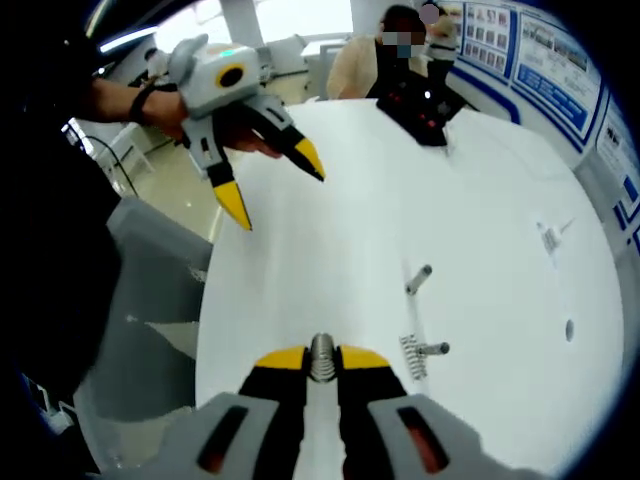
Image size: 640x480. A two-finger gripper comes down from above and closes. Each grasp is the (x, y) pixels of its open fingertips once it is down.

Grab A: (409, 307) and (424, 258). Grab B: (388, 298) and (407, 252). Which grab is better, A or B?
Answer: A

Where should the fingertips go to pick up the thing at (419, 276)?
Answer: [[415, 296], [419, 268]]

